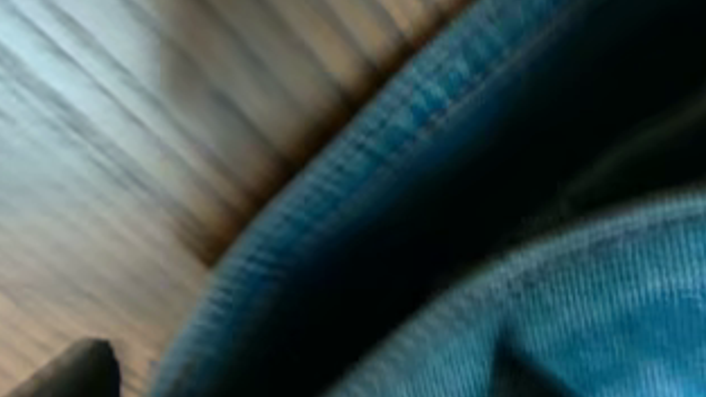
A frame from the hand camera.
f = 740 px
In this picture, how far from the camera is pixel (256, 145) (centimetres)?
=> 11.8 cm.
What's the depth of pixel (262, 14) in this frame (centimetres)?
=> 10.3 cm.
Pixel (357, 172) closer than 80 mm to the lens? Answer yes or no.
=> No.
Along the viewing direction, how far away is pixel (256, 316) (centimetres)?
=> 12.5 cm.
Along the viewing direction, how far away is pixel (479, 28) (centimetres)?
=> 10.6 cm.
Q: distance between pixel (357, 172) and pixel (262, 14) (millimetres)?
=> 29 mm.
